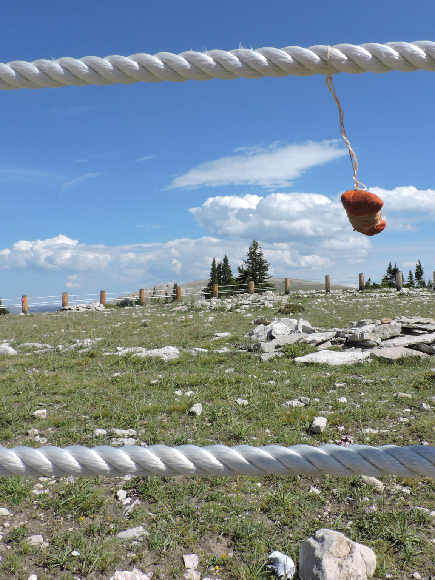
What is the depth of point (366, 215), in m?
1.825
